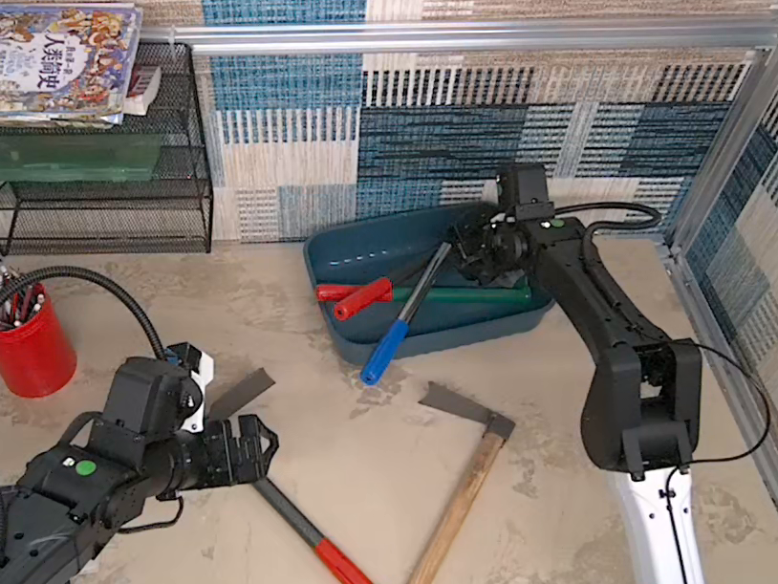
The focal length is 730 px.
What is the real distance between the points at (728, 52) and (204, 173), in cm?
77.4
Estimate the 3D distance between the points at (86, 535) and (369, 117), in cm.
76.1
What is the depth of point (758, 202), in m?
1.070
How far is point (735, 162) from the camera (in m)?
1.117
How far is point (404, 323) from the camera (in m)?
1.015
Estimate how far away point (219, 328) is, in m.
1.135
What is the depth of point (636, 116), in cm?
109.7
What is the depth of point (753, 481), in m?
0.964
